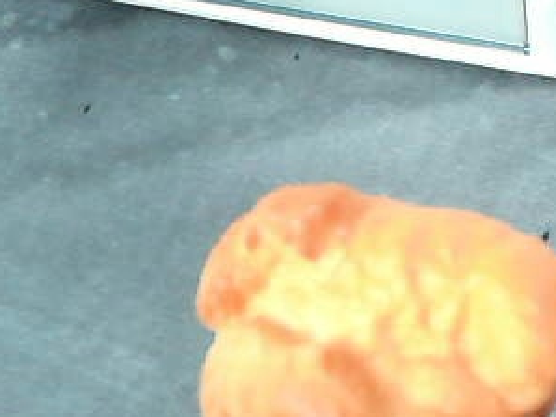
range to the lumpy golden-orange bread seen at (383, 362):
10.5 centimeters
range to pixel (168, 196):
35.7 centimeters
range to pixel (278, 205):
12.0 centimeters
range to pixel (508, 133):
32.2 centimeters
range to pixel (402, 13):
30.7 centimeters
range to pixel (136, 79):
39.2 centimeters
distance from camera to pixel (73, 138):
38.7 centimeters
